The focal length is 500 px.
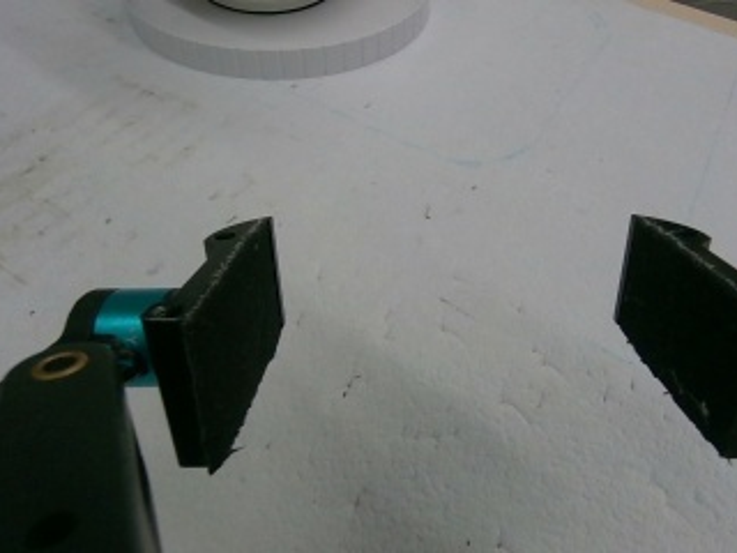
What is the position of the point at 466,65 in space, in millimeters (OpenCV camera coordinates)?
(50, -108, 253)

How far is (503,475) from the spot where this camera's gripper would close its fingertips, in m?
0.054

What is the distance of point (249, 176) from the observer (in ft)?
0.666

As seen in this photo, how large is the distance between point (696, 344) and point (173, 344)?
8.6 cm

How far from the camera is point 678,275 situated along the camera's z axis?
0.087 metres

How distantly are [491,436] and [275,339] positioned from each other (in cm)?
6.8

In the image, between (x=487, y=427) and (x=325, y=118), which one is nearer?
(x=487, y=427)

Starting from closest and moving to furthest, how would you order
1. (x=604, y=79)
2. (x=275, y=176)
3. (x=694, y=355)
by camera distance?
(x=694, y=355) → (x=275, y=176) → (x=604, y=79)

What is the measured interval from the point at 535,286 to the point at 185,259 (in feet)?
0.397

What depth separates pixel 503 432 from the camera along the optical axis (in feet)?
0.455

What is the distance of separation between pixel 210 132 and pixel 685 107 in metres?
0.223

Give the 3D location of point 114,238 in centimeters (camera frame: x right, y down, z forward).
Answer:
(-8.9, -1.3, 18.4)

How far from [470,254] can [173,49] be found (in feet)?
0.594

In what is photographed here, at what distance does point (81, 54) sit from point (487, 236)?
0.220 meters

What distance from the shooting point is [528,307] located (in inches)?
6.44

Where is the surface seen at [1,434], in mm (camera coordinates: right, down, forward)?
(-41, 18, 59)

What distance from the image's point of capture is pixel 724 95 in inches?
9.37

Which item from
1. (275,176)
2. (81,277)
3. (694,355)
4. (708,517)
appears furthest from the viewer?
(275,176)

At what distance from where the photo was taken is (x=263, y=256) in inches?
4.19

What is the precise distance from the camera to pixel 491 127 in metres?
0.222

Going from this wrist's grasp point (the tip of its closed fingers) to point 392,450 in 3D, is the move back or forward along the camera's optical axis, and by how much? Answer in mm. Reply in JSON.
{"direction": "forward", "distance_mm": 25}

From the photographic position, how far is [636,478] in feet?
0.426

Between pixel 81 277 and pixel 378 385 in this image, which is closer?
pixel 378 385

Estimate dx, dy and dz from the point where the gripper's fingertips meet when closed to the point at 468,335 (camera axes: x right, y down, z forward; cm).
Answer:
(1.4, 1.2, 4.7)

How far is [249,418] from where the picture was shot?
0.143 m

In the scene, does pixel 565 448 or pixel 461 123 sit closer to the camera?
pixel 565 448

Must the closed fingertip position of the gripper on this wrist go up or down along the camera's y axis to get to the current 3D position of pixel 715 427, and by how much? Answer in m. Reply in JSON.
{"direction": "down", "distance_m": 0.019}
